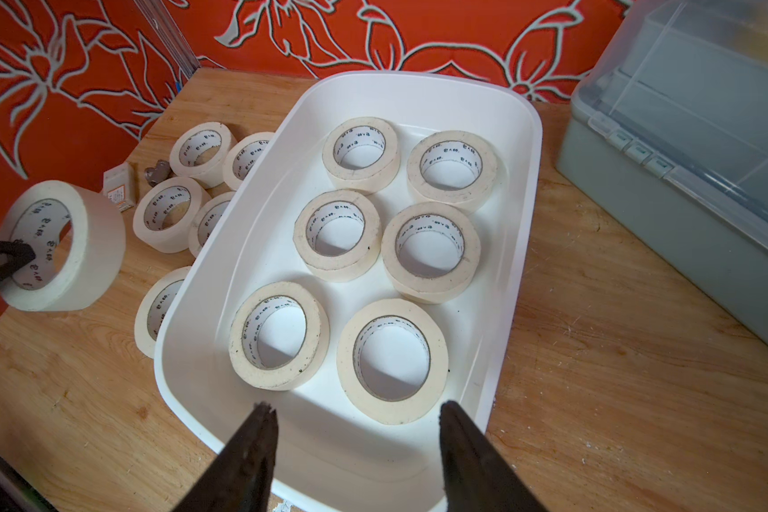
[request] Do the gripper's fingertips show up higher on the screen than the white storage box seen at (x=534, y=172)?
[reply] No.
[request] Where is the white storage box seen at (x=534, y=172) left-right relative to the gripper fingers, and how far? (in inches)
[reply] Around 7.3 inches right.
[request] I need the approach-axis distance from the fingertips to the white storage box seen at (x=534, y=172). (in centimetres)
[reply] 25.2 centimetres along the approach axis.
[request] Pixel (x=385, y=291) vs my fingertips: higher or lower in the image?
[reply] Pixel (x=385, y=291) is higher in the image.
